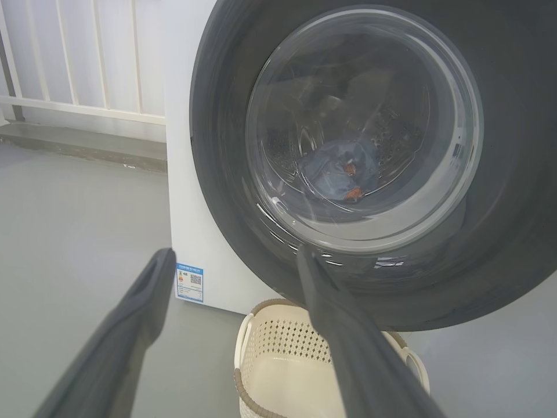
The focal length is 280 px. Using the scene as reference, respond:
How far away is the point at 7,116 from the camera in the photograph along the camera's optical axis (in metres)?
1.38

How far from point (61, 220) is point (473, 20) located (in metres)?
1.17

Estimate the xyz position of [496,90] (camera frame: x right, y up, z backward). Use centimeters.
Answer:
(27.7, 15.0, -38.6)

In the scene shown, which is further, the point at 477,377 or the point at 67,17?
the point at 67,17

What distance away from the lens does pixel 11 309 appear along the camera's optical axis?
575 mm

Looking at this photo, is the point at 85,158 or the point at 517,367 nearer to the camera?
the point at 517,367

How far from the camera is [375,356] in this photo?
0.06 metres

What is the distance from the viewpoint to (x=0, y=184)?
3.480ft

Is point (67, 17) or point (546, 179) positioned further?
point (67, 17)

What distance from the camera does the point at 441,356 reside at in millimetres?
678

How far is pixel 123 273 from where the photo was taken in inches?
29.37

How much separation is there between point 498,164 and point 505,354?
572 mm

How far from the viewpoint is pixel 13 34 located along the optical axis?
115.6cm

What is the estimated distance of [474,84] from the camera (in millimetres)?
394

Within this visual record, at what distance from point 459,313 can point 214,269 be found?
0.45m

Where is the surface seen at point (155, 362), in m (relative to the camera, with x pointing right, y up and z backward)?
(-0.248, -0.315, -0.534)

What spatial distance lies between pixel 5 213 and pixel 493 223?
1.38 metres

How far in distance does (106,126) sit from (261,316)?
4.465ft

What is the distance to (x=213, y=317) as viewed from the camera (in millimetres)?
664

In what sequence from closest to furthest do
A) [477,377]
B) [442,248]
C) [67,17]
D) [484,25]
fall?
[484,25] → [442,248] → [477,377] → [67,17]

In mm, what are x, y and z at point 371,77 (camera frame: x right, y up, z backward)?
(137, 193, -439)

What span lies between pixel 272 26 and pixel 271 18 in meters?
0.01

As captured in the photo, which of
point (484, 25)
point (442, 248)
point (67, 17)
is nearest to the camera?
point (484, 25)
